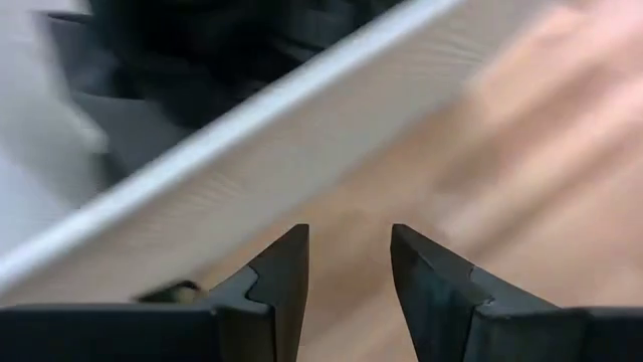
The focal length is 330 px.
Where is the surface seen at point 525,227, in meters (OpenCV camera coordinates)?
(0.178, 0.038, 0.284)

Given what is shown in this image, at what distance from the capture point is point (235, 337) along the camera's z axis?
0.127ft

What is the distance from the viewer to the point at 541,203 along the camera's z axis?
11.35 inches

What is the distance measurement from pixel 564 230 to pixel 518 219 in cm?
4.0

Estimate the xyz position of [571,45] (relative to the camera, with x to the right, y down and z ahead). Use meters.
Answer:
(0.249, -0.139, 0.324)

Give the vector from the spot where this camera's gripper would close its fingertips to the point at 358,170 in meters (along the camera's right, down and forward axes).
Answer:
(0.021, -0.032, 0.189)

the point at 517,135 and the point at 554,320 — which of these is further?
the point at 517,135

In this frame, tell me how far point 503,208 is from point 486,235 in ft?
0.098

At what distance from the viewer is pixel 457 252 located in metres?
0.280

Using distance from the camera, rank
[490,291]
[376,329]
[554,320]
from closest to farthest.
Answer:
[554,320] < [490,291] < [376,329]

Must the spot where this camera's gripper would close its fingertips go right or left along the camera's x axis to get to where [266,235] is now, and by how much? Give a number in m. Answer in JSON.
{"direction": "left", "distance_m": 0.060}

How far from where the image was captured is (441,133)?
30.5 cm

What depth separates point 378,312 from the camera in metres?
0.271

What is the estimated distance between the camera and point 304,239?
0.303ft

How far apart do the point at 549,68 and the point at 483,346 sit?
14.02 inches

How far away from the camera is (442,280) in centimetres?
6.9

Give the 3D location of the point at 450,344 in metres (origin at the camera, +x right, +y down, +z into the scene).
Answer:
(0.026, 0.033, 0.067)

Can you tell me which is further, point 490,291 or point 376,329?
point 376,329

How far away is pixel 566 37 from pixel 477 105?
4.85 inches

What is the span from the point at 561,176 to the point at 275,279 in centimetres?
32.1

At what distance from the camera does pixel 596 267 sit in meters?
0.274

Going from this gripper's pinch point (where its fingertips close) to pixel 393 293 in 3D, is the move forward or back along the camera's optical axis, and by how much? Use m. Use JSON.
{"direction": "forward", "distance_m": 0.165}

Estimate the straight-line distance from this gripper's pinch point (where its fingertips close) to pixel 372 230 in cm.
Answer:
18.1

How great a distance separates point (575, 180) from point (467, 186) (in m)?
0.098

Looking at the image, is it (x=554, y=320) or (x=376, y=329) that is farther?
(x=376, y=329)

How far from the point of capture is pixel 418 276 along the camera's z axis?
0.268 ft

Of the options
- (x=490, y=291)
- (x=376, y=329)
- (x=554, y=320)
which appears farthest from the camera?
(x=376, y=329)
